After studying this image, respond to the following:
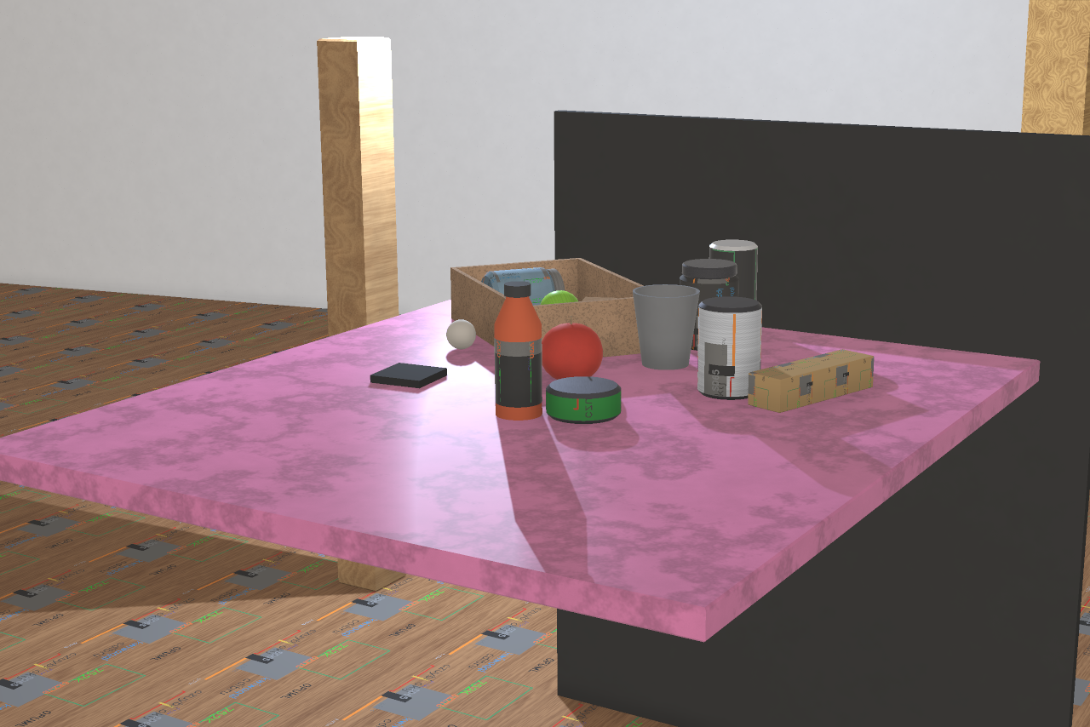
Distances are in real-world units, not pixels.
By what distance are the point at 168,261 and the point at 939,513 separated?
14.851 feet

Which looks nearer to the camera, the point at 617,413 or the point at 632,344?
the point at 617,413

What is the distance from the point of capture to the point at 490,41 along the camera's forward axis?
5763mm

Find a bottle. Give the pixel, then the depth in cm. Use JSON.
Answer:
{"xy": [518, 356], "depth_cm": 182.7}

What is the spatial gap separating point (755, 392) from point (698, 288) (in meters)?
0.285

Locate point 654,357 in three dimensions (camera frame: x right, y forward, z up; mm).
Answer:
(137, 2063, 8)

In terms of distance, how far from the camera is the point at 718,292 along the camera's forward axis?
2.136 meters

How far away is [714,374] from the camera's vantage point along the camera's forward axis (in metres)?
1.919

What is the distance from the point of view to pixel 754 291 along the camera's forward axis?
88.64 inches

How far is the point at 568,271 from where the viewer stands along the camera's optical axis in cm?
240.9

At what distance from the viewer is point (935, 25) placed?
5198mm

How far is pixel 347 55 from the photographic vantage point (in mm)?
3196

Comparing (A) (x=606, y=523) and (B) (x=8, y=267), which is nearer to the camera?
(A) (x=606, y=523)

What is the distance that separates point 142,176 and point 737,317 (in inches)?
193.62

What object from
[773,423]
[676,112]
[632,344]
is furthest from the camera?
[676,112]

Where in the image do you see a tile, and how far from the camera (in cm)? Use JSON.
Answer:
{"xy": [409, 375], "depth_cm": 200.7}

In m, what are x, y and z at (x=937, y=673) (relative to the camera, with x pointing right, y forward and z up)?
(0.612, 2.559, -0.483)

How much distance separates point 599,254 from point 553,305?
64.6 cm

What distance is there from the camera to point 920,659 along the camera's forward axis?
8.432 feet
